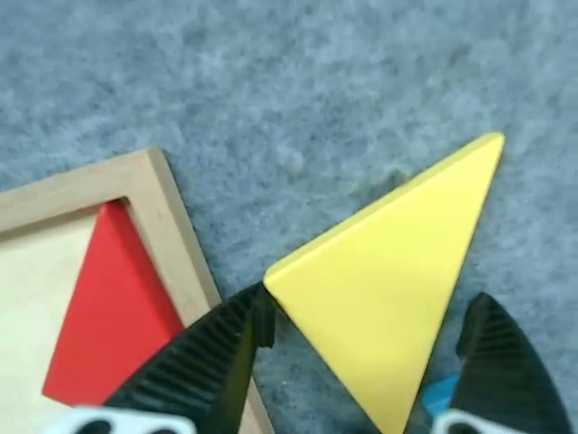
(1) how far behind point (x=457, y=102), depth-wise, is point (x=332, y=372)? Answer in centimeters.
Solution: About 2.8 cm.
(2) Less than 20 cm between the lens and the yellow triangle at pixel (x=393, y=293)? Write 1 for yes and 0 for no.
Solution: 1
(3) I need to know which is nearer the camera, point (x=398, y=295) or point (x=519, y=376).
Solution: Point (x=519, y=376).
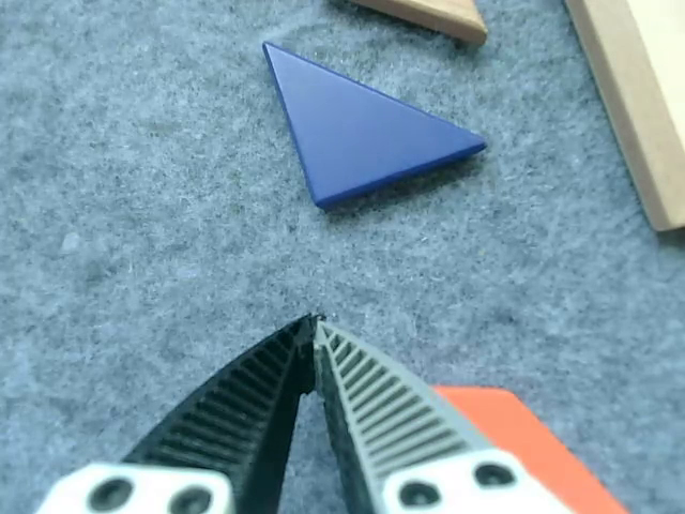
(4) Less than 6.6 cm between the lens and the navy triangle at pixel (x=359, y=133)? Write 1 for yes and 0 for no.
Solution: 0
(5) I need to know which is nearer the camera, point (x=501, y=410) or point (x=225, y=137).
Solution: Point (x=501, y=410).
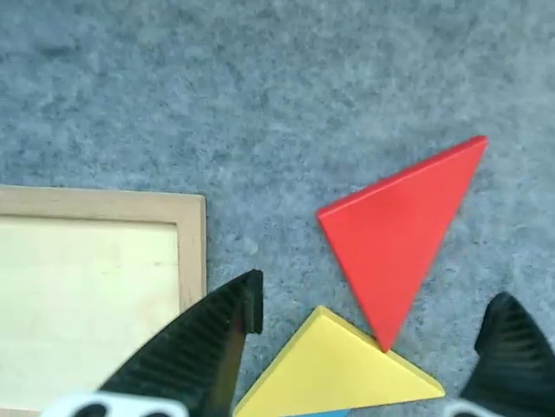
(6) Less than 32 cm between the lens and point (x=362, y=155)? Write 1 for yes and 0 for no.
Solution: 1
